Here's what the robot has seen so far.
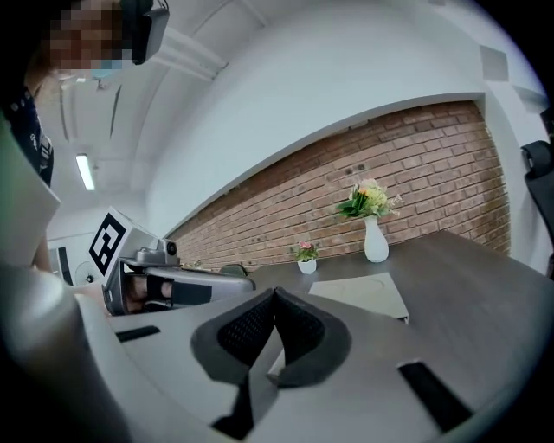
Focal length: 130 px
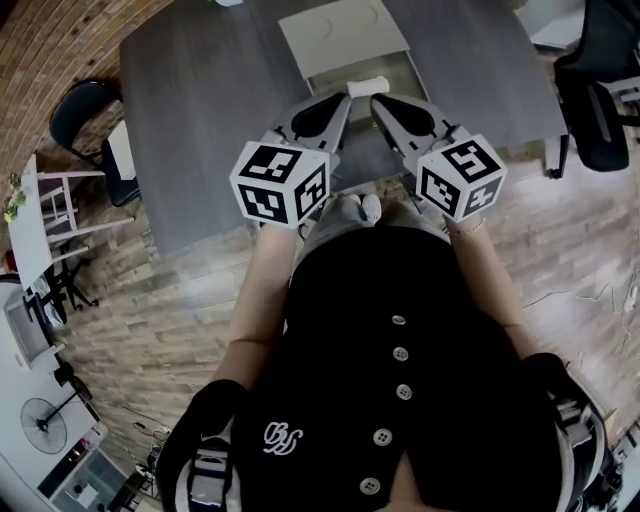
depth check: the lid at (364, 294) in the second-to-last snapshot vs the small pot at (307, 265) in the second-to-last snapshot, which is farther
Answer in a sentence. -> In terms of distance to the camera, between the lid at (364, 294) in the second-to-last snapshot and the small pot at (307, 265) in the second-to-last snapshot the larger belongs to the small pot.
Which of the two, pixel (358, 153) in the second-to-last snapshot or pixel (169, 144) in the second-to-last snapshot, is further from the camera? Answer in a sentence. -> Comparing how far pixel (358, 153) in the second-to-last snapshot and pixel (169, 144) in the second-to-last snapshot are from the camera, the farther is pixel (169, 144) in the second-to-last snapshot.
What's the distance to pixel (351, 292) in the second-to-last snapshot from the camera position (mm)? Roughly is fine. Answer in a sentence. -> Measured from the camera, pixel (351, 292) in the second-to-last snapshot is 293 mm away.
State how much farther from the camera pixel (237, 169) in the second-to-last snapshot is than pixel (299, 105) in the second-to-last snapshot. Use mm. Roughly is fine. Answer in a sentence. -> Behind pixel (299, 105) in the second-to-last snapshot, at a greater camera distance, sits pixel (237, 169) in the second-to-last snapshot, by 259 mm.
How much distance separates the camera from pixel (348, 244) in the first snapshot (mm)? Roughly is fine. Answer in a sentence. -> The distance from the camera to pixel (348, 244) in the first snapshot is 678 mm.
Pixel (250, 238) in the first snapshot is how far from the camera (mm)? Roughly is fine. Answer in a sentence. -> The camera's distance to pixel (250, 238) in the first snapshot comes out to 1023 mm.
